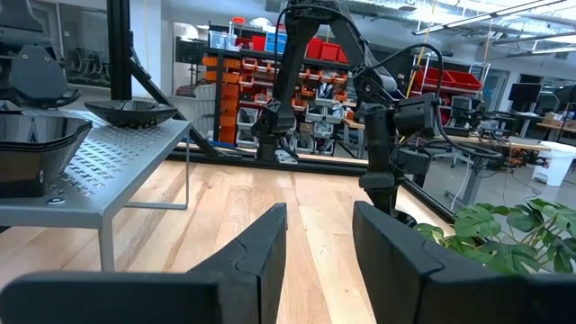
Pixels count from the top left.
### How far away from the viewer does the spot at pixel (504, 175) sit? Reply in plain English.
I'd estimate 3.61 m.

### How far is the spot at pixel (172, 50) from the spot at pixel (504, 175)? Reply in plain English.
Looks like 4.78 m.

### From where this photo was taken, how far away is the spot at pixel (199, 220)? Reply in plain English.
The spot at pixel (199, 220) sits about 0.48 m away.

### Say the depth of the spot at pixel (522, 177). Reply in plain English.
3.59 m or so.

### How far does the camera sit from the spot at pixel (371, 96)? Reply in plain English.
Roughly 0.53 m.

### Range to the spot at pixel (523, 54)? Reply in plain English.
Approximately 4.15 m.

